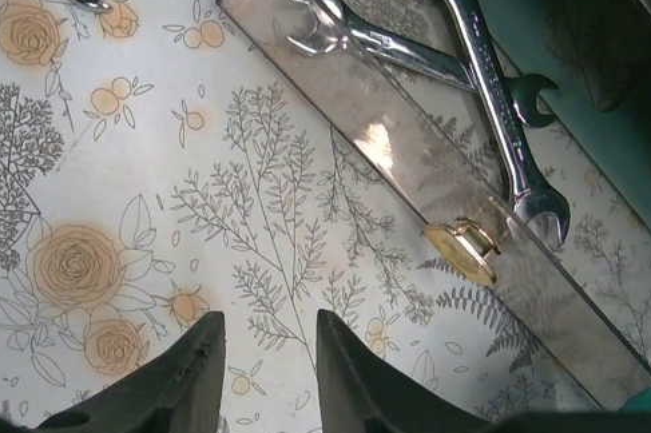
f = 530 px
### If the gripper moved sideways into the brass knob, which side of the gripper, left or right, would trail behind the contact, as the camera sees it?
Left.

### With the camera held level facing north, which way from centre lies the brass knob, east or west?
East.

